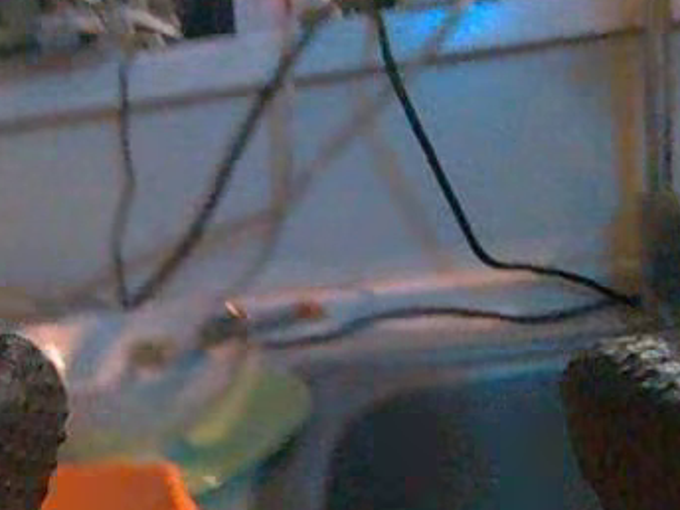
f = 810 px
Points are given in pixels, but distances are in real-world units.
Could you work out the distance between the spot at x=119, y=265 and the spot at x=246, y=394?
It comes to 18.5 cm.

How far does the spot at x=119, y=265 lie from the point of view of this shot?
Its depth is about 61.4 cm.

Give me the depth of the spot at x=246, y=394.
Depth: 49.2 cm.

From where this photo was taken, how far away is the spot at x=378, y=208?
Roughly 60.7 cm.

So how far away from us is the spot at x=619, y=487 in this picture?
9.3 cm or so.

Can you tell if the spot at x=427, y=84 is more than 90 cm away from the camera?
Nope

